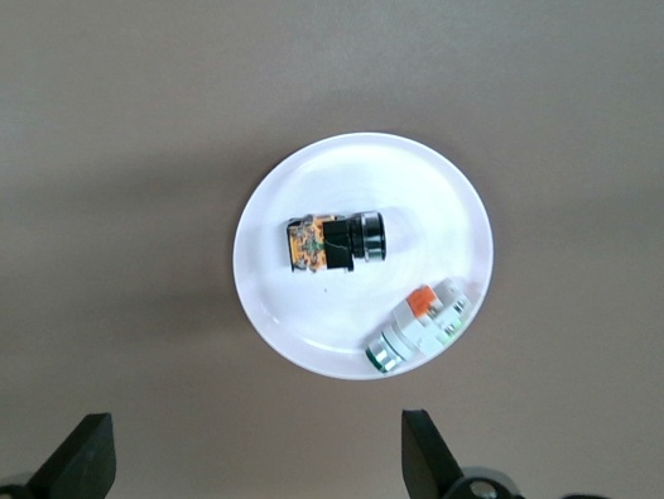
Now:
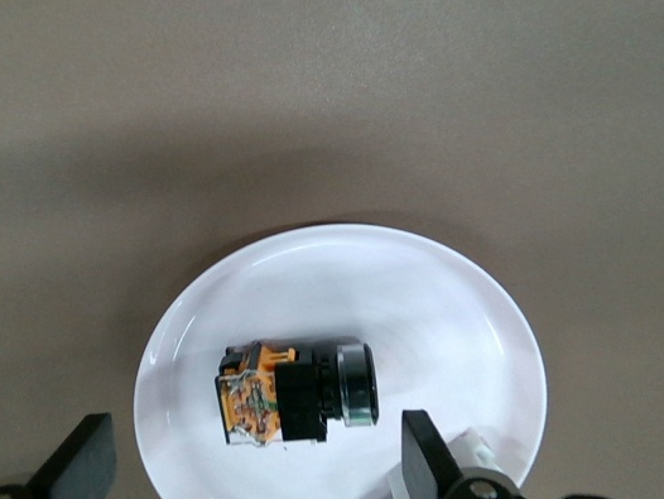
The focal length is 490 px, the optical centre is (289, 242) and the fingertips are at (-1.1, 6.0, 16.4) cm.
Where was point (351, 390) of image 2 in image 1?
[370, 237]
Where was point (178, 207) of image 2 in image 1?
[261, 127]
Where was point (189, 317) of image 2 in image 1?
[268, 197]
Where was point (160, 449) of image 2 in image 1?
[247, 283]
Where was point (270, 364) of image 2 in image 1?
[319, 224]
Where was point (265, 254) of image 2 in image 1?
[316, 154]
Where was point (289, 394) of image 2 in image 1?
[332, 236]
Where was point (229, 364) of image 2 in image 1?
[293, 223]
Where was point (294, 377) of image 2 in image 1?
[335, 227]
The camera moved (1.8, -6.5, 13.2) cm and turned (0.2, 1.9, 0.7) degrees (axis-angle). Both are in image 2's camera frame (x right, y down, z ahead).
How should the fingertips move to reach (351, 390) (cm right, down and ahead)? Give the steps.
In image 1: (370, 237)
Lens distortion: small
With the camera's turn undone = (370, 237) rotated by (-0.2, -1.9, -0.7) degrees = (353, 238)
Disparity in y = 238 - 390 = -152 px
Pixels from centre = 238 - 242 = -4 px
Depth = (focal length × move down - pixels from centre × move ahead) / disparity = (490 × (-6.5) - (-4) × 13.2) / (-152) = (-3185 - (-52.8)) / (-152) = -3132.2 / (-152) = 20.6 cm
Right of the camera = (x - centre x) × depth / focal length = (351 - 289) × 20.6 / 490 = 2.6 cm
Down from the camera = (y - centre y) × depth / focal length = (390 - 242) × 20.6 / 490 = 6.2 cm
Offset = (right, down, depth) - fingertips = (2.6, 6.2, 20.6) - (-1.1, 6.0, 16.4) = (3.7, 0.2, 4.2) cm
If I closed now, would that point be between the fingertips? no
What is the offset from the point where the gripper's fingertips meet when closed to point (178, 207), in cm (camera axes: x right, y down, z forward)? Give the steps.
In image 1: (261, 127)
Lens distortion: small
With the camera's turn undone = (261, 127) rotated by (-0.2, -1.9, -0.7) degrees = (243, 129)
Disparity in y = 129 - 207 = -78 px
Pixels from centre = 129 - 242 = -113 px
Depth = (focal length × move down - pixels from centre × move ahead) / disparity = (490 × (-6.5) - (-113) × 13.2) / (-78) = (-3185 - (-1491.6)) / (-78) = -1693.4 / (-78) = 21.7 cm
Right of the camera = (x - centre x) × depth / focal length = (178 - 289) × 21.7 / 490 = -4.9 cm
Down from the camera = (y - centre y) × depth / focal length = (207 - 242) × 21.7 / 490 = -1.6 cm
Offset = (right, down, depth) - fingertips = (-4.9, -1.6, 21.7) - (-1.1, 6.0, 16.4) = (-3.8, -7.6, 5.3) cm
If I closed now, would that point be between the fingertips? no
